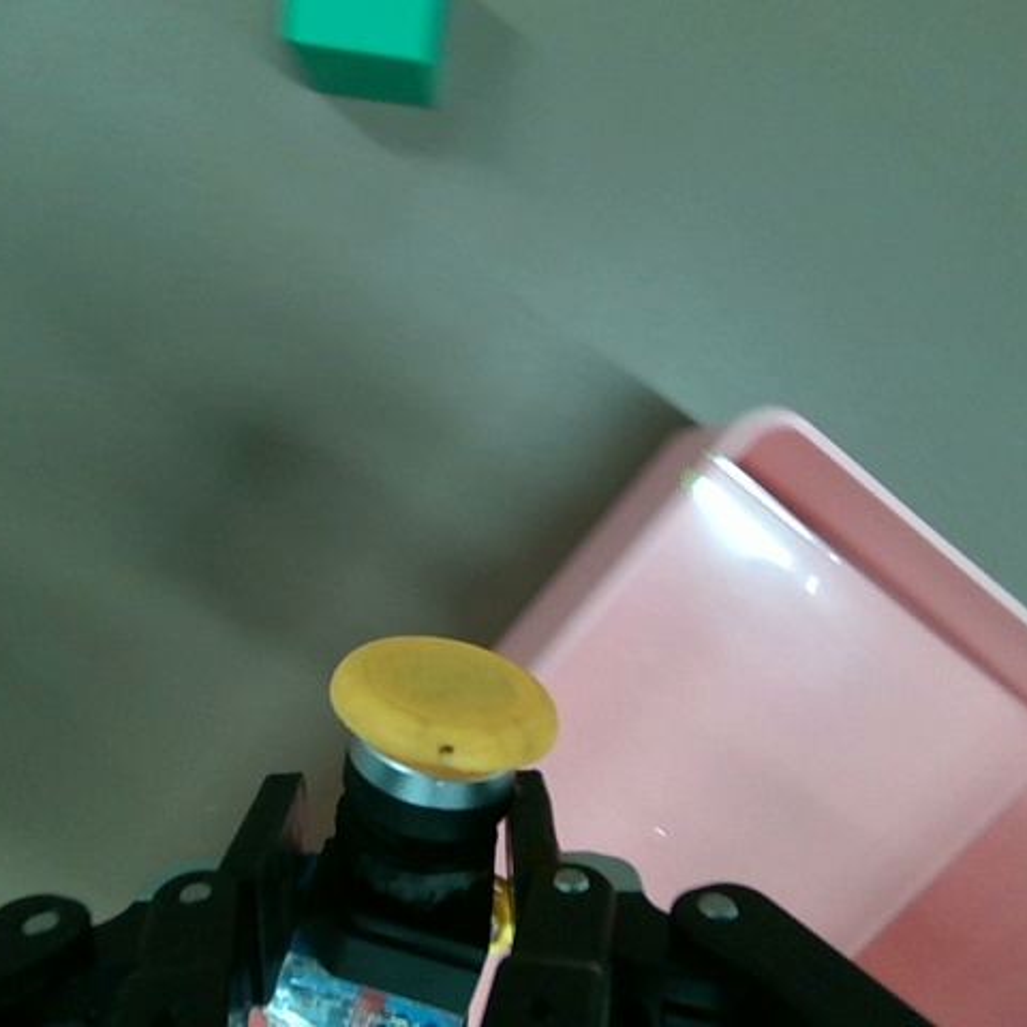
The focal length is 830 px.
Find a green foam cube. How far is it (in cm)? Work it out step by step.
Position in the image: (369, 46)
Endpoints: (287, 54), (446, 54)
Size in the image = 446 - 287 = 159 px
Real size ~ 5.6 cm
Distance = focal length * real size / size in the image = 830 * 5.6 / 159 = 29.2 cm
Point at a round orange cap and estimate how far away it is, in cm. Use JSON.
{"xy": [441, 709], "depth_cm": 13.9}
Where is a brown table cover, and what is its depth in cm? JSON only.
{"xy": [48, 384], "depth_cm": 35.0}
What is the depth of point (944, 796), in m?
0.364
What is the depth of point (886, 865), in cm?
37.1
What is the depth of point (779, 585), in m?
0.350
